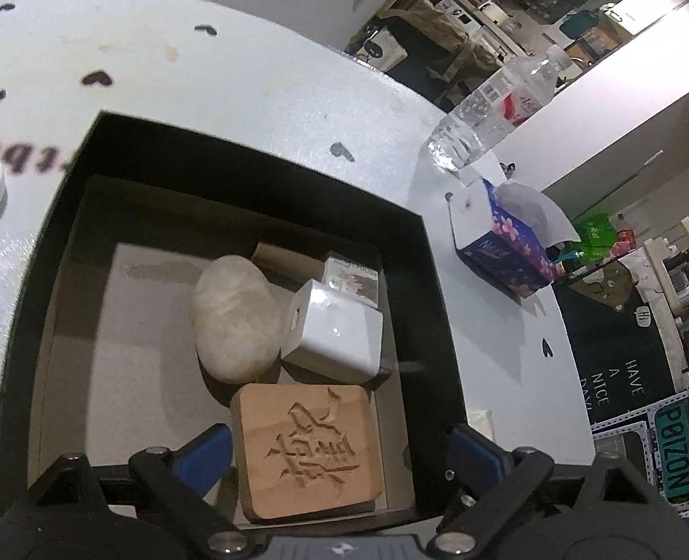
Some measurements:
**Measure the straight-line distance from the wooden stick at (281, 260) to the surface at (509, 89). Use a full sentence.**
From the wooden stick at (281, 260) to the surface at (509, 89) it is 34.9 cm.

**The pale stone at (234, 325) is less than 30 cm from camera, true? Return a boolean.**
true

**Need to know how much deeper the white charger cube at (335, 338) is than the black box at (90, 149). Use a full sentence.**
The camera's distance to the white charger cube at (335, 338) is greater than its distance to the black box at (90, 149) by 6.0 cm.

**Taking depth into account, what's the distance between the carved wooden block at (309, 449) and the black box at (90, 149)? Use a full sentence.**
The real-world distance between the carved wooden block at (309, 449) and the black box at (90, 149) is approximately 17.7 cm.

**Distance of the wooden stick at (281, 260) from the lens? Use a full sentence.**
The distance from the camera to the wooden stick at (281, 260) is 22.4 cm.

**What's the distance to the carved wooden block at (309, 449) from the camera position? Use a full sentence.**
Relative to the camera, the carved wooden block at (309, 449) sits at a depth of 17.1 cm.

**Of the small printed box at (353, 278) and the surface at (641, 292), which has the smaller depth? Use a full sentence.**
Of the small printed box at (353, 278) and the surface at (641, 292), the lower depth value goes to the small printed box at (353, 278).

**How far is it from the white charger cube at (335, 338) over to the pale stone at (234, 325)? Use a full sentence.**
Between the white charger cube at (335, 338) and the pale stone at (234, 325), the distance is 5.6 cm.

